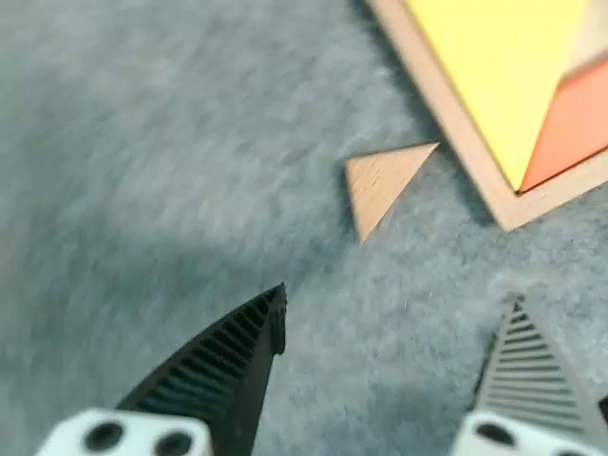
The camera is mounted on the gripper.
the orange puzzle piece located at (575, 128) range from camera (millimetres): 148
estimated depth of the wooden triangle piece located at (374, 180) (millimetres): 164
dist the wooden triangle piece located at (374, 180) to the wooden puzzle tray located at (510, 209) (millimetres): 50
